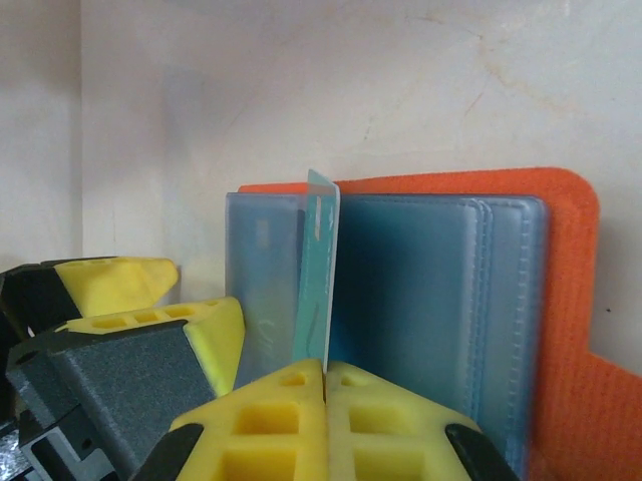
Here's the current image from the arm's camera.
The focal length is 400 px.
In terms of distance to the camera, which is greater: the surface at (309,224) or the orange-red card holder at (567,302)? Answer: surface at (309,224)
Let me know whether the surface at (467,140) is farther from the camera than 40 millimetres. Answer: Yes
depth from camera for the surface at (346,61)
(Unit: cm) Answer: 12.7
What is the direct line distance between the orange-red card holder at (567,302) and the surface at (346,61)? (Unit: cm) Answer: 9.6
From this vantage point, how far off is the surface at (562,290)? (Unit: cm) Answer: 7.3
